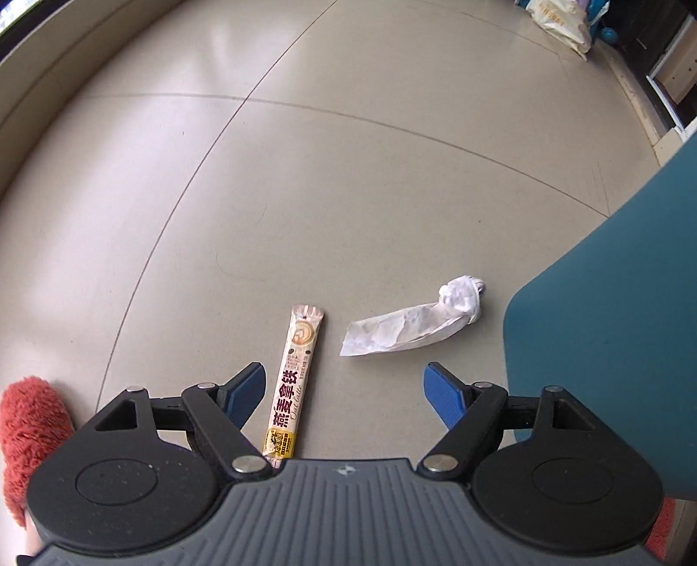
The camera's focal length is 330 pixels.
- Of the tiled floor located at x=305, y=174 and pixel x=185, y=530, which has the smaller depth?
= pixel x=185, y=530
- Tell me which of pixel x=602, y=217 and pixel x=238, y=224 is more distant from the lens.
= pixel x=602, y=217
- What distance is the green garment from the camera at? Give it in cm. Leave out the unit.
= not visible
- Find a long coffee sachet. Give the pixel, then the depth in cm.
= x=295, y=383, 27.0 cm
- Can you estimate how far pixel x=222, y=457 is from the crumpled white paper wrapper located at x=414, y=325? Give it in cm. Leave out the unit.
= 23.3
